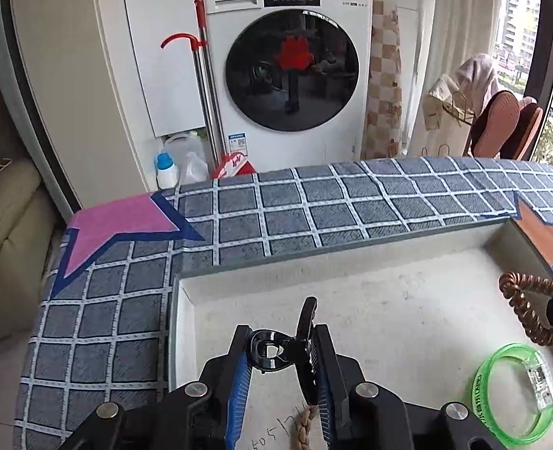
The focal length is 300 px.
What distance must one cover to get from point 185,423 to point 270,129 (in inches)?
45.12

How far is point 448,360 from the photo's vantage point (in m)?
0.16

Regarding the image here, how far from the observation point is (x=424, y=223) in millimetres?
257

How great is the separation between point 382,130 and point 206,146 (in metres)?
0.77

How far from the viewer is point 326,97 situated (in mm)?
1061

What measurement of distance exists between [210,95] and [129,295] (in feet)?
2.54

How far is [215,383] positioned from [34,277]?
0.93 meters

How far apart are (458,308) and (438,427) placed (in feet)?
0.53

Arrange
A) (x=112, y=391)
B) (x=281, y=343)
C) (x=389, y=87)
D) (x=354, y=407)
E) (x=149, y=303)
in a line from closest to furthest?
(x=354, y=407) < (x=281, y=343) < (x=112, y=391) < (x=149, y=303) < (x=389, y=87)

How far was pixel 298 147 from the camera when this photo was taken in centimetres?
120.2

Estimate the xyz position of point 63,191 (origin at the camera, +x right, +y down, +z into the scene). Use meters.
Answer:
(-0.703, -0.133, 0.790)

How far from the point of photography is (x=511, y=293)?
12.0 centimetres

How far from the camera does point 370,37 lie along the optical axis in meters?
0.92

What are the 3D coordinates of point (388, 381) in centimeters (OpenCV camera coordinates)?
(6.8, 9.4, 15.2)

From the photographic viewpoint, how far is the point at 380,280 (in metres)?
0.21

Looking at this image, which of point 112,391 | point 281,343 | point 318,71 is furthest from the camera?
point 318,71

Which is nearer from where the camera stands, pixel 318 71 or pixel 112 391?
pixel 112 391

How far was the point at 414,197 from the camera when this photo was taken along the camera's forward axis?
0.943ft

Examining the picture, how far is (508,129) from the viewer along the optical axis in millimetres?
602

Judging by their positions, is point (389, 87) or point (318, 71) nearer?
point (318, 71)

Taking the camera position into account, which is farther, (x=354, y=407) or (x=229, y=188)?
(x=229, y=188)

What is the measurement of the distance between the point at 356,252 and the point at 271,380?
0.10 meters

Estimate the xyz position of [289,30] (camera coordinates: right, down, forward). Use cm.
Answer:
(3.9, -67.9, 86.5)
